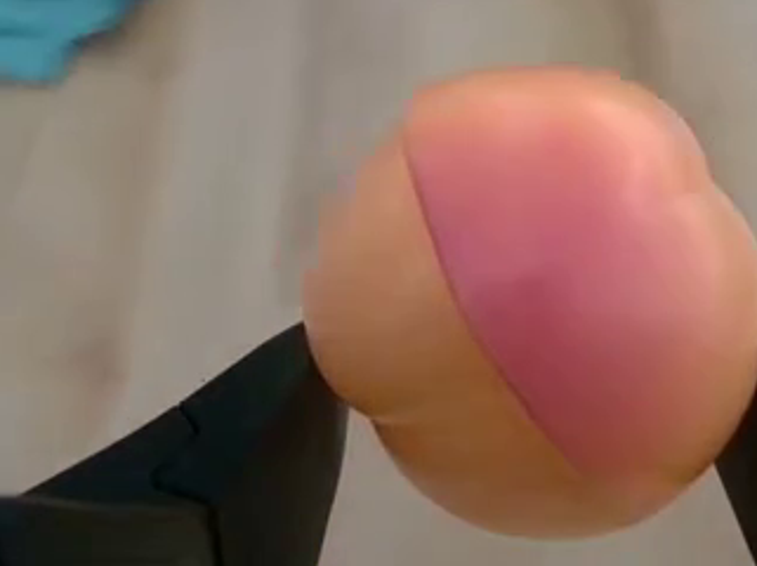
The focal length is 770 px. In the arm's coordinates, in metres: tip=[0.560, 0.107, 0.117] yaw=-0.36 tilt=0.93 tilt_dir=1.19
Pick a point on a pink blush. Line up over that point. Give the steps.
Pink blush: at (536, 298)
Going straight down, the gripper lands at: (536, 339)
Offset right in the image ≈ -0.004 m
Offset up in the image ≈ -0.009 m, ignoring height (the point only appears above the landing spot because of the viewpoint)
Image right, in the arm's axes = (cos(yaw), sin(yaw)) = (cos(-0.36), sin(-0.36)) = (0.936, -0.352)
Image up, in the arm's axes = (-sin(yaw), cos(yaw)) = (0.352, 0.936)
Move = offset right × image right + offset up × image up = -0.004 × (0.936, -0.352) + (-0.009) × (0.352, 0.936) = (-0.007, -0.007) m
Target = tip + move = (0.560, 0.107) + (-0.007, -0.007) = (0.553, 0.100) m
Length of the move = √((-0.007)² + (-0.007)²) = 0.010 m
Lined up before moving (within 0.02 m)? 0.010 < 0.02, so yes
